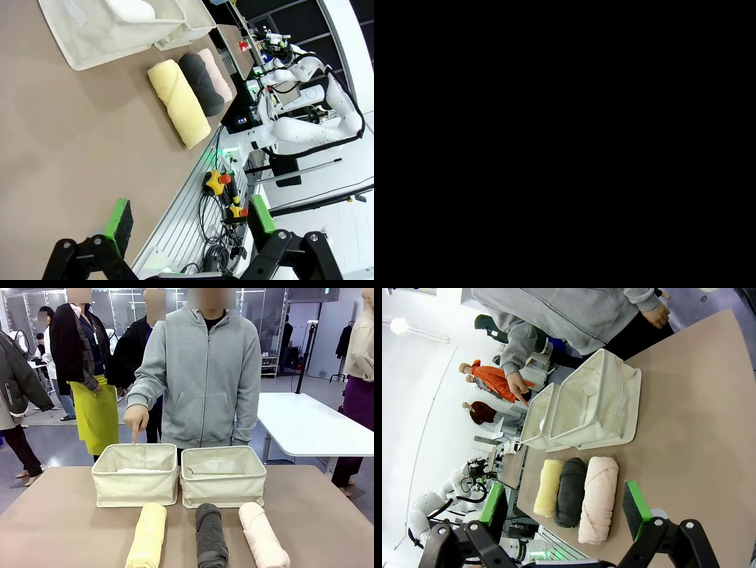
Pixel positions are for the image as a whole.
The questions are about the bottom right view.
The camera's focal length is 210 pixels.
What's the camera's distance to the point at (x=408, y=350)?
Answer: 380.2 cm
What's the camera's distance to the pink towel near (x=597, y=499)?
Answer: 47.1 cm
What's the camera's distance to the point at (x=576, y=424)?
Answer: 75.1 cm
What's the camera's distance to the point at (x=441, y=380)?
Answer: 426.4 cm
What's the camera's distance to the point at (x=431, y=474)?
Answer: 376.7 cm
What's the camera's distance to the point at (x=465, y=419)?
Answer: 448.5 cm
